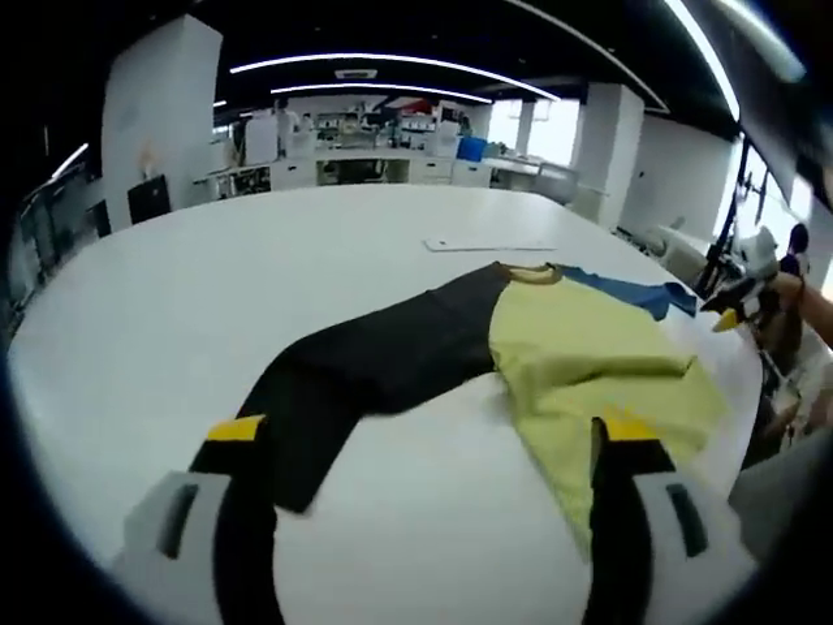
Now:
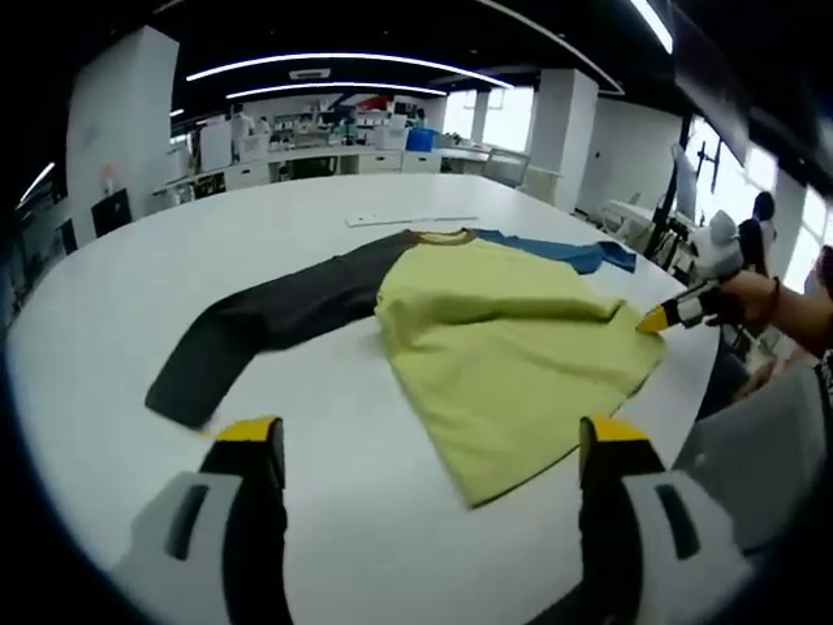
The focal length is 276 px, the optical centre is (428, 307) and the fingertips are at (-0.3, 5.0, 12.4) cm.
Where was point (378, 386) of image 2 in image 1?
[507, 457]
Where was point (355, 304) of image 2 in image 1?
[470, 358]
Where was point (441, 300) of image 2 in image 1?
[561, 359]
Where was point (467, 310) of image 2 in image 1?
[580, 370]
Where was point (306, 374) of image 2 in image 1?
[429, 447]
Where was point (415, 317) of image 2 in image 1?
[540, 381]
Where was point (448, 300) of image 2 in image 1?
[566, 359]
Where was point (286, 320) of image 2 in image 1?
[399, 378]
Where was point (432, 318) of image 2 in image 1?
[552, 379]
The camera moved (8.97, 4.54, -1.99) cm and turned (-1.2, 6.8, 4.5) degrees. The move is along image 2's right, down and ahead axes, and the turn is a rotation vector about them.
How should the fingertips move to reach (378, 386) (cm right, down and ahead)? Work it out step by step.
Same point in image 1: (507, 457)
Lens distortion: too large to triangulate
Depth ≈ 21.5 cm
Right of the camera ≈ -4.1 cm
Down from the camera ≈ 6.4 cm
Offset = (right, down, depth) - fingertips = (-4.1, 6.4, 21.5) - (-0.3, 5.0, 12.4) = (-3.8, 1.4, 9.1) cm
Between the fingers? no
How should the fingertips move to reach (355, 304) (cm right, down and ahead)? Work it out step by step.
Same point in image 1: (470, 358)
Lens distortion: small
Without the rotation = (470, 358) rotated by (1.2, -6.8, -4.5) degrees = (440, 349)
Disparity in x = 440 - 355 = 85 px
Pixels from centre = 440 - 428 = 12 px
Depth = (focal length · move right - pixels from centre · move ahead) / disparity = (276 · 8.97 - 12 · (-1.99)) / 85 = (2475.72 - (-23.88)) / 85 = 2499.6 / 85 = 29.4 cm
Right of the camera ≈ -8.0 cm
Down from the camera ≈ -0.4 cm
Offset = (right, down, depth) - fingertips = (-8.0, -0.4, 29.4) - (-0.3, 5.0, 12.4) = (-7.7, -5.4, 17.0) cm
Between the fingers? no
